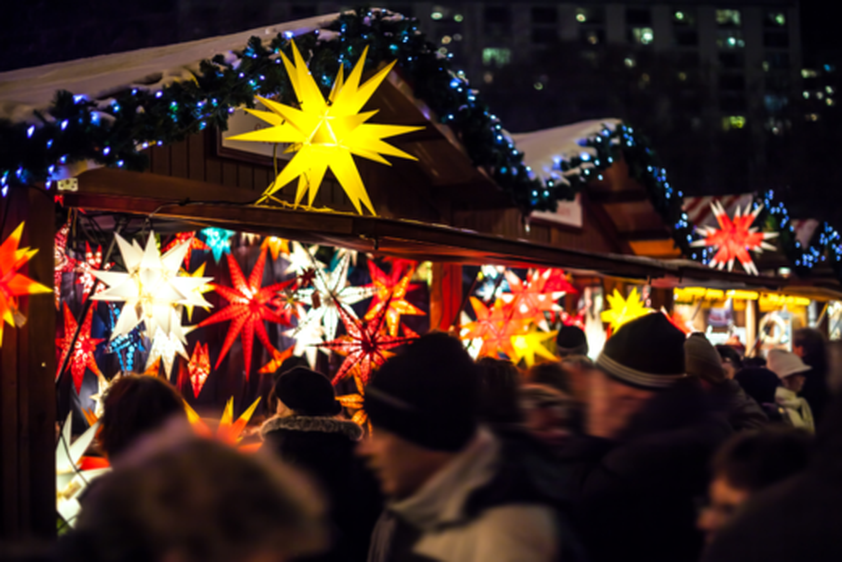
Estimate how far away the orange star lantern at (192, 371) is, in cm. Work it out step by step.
Edges: (200, 344), (179, 388)
Real size ≈ 33.2 cm
Size in pixels = √((200 − 179)² + (388 − 344)²) = 49 px
Focal length ≈ 740 px
Distance from the camera = focal length × real size ÷ size in pixels = 740 × 33.2 ÷ 49 = 501.4 cm
